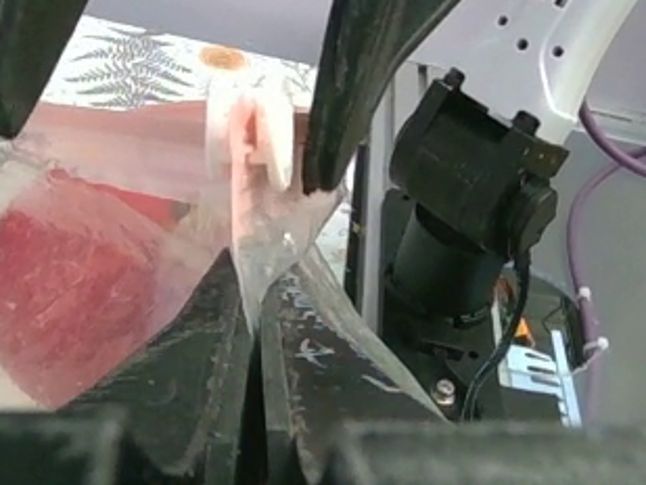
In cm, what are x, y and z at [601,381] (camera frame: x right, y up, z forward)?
(16.7, -8.3, 56.3)

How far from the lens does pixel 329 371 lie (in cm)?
9.4

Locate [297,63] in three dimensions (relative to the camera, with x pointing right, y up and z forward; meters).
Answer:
(-0.024, 0.160, 0.791)

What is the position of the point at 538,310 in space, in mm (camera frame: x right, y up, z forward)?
(137, -42, 595)

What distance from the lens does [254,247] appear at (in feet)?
0.46

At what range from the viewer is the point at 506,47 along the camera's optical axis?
465mm

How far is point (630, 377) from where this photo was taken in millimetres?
571

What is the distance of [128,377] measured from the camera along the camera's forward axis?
9.1 centimetres

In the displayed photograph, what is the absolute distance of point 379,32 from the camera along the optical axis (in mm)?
120

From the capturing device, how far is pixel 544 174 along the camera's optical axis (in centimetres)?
48.6

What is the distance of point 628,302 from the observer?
0.63m

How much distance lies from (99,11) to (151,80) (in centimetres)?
14.0

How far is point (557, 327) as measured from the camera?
59.3 centimetres
